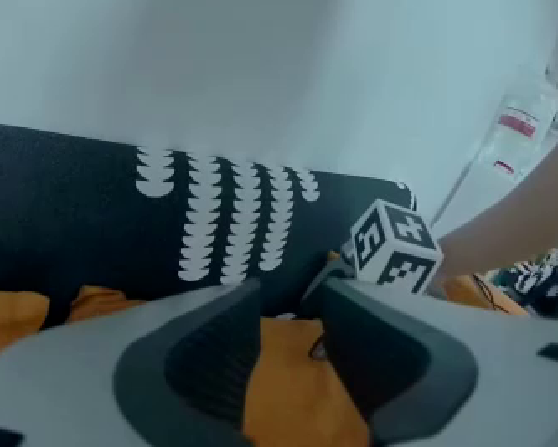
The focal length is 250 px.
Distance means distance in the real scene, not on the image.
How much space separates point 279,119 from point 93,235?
0.314m

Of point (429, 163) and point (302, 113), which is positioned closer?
point (302, 113)

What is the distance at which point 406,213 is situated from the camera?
25.9 cm

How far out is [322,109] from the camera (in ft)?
1.368

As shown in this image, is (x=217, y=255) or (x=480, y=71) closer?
(x=217, y=255)

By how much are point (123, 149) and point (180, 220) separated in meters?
0.115

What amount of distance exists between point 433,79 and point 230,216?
614 millimetres

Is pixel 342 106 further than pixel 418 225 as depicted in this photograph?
Yes

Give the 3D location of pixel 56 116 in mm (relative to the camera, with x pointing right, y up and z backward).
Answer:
(-270, 111, -227)

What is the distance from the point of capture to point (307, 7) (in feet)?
0.900

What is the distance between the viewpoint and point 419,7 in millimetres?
352

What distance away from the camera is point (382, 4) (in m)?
0.317

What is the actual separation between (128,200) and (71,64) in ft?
0.566

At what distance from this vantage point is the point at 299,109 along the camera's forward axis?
0.392 m

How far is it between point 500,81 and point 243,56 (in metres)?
1.216

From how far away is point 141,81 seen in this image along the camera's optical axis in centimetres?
25.2

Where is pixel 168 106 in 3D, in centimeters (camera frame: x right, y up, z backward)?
(-14.8, 14.7, -29.0)

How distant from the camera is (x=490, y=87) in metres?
0.754

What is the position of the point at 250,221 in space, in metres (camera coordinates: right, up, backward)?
(-0.044, 0.002, -0.391)

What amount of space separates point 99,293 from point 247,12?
411 millimetres

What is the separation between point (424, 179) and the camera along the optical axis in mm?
866

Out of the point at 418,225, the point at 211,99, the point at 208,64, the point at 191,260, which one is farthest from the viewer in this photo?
the point at 191,260

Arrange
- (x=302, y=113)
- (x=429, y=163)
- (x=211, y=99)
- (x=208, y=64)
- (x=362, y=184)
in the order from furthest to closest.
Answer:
(x=429, y=163) → (x=362, y=184) → (x=302, y=113) → (x=211, y=99) → (x=208, y=64)
